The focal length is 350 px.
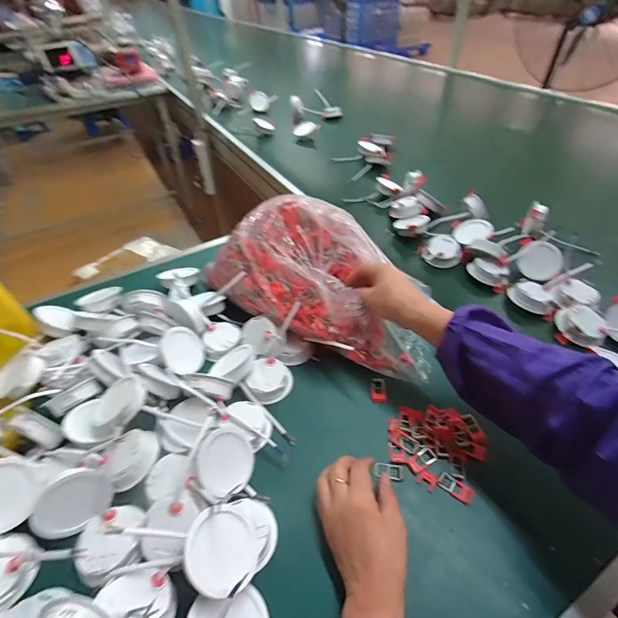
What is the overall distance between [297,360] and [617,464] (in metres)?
0.373

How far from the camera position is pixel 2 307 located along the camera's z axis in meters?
0.514

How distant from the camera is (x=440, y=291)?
70.1 centimetres

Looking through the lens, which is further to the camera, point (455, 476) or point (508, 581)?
point (455, 476)

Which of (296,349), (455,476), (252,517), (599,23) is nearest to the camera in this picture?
(252,517)

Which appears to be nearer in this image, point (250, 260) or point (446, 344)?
point (446, 344)

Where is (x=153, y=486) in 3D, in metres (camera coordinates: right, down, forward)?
(-0.179, 0.205, 0.403)

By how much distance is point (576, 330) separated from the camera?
21.86 inches

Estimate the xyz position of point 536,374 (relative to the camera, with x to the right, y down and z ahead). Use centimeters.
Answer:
(21.5, 6.2, 33.0)

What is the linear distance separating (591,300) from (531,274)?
4.44 inches

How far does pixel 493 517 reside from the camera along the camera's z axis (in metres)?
0.382

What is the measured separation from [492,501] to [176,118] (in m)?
2.304

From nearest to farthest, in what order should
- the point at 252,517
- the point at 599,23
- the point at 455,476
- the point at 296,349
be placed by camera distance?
1. the point at 252,517
2. the point at 455,476
3. the point at 296,349
4. the point at 599,23

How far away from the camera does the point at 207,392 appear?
17.84 inches

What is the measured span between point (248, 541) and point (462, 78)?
2.282 meters

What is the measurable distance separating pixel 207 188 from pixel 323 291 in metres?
1.389

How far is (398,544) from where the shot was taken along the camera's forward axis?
32.8 centimetres

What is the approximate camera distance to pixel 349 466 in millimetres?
390

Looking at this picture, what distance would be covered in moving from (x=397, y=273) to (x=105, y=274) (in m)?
0.996

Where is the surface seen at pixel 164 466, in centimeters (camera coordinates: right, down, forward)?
(-17.4, 18.9, 42.1)

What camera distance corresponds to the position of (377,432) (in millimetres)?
463

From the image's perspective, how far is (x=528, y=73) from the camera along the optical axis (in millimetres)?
2114

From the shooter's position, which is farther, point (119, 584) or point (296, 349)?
point (296, 349)
